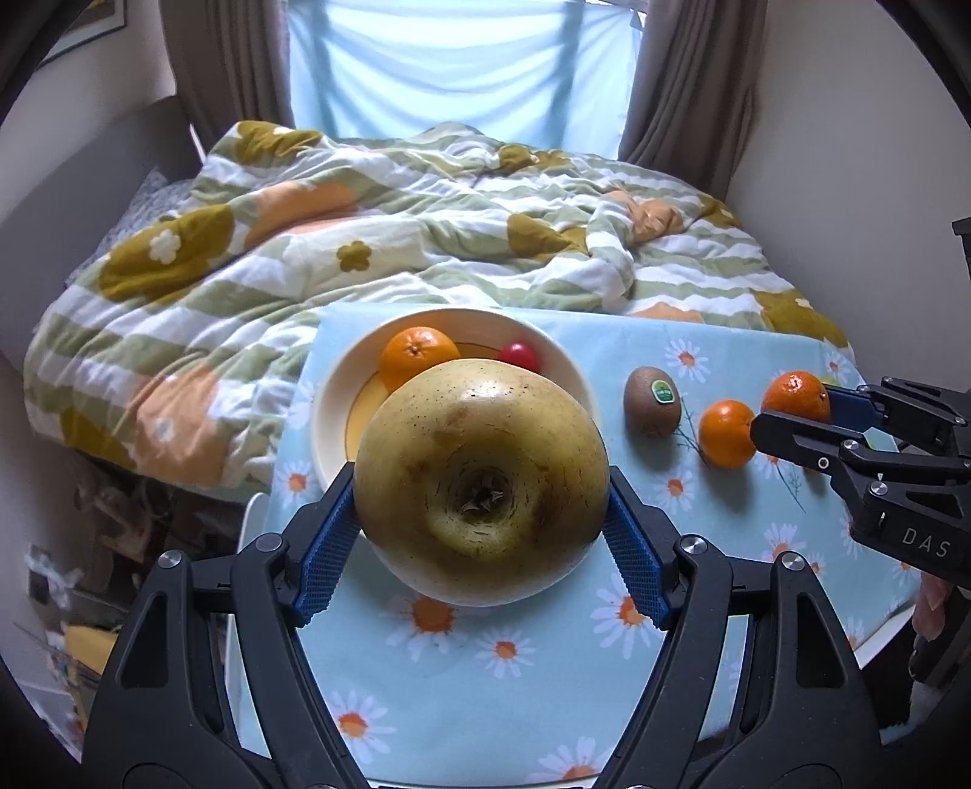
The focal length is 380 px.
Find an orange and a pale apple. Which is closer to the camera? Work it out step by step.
Orange: at (416, 349), depth: about 24.9 cm
Pale apple: at (483, 475), depth: about 8.7 cm
Depths: 8.7 < 24.9
Answer: pale apple
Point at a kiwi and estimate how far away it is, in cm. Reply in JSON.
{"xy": [652, 401], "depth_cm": 26.2}
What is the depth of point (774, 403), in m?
0.124
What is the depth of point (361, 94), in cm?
108.3
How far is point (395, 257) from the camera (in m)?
0.658
